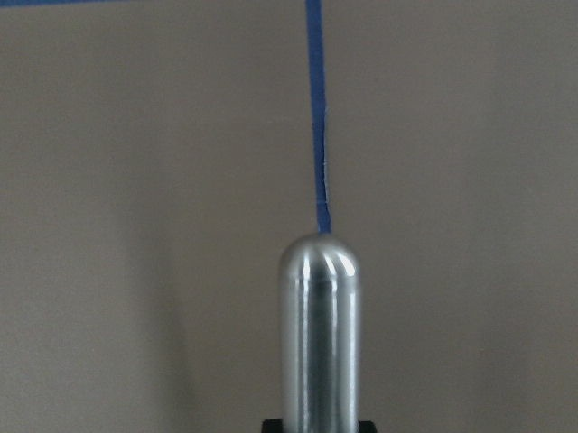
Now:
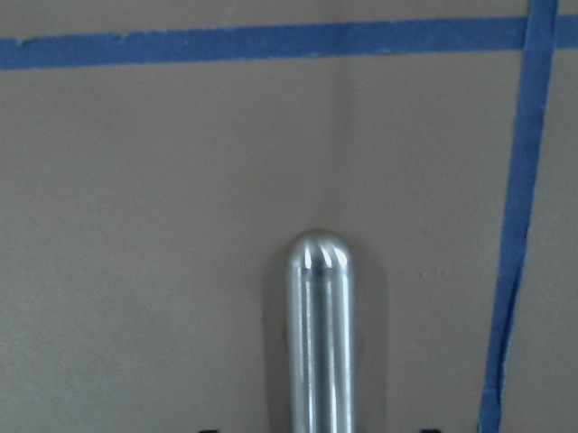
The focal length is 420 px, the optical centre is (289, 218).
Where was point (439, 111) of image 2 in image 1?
out of view
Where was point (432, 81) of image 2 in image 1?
out of view
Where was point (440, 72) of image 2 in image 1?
out of view
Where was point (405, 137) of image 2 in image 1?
out of view
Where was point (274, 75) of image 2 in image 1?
out of view
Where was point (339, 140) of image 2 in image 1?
out of view
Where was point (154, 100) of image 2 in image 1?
out of view
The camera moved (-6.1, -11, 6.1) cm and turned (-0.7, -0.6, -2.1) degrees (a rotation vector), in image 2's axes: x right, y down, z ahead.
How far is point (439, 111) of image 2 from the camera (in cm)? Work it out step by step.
In image 1: out of view, so can't triangulate
Depth by eye: about 16.2 cm
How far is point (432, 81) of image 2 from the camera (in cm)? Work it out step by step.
In image 1: out of view, so can't triangulate
Depth by eye: about 15.9 cm
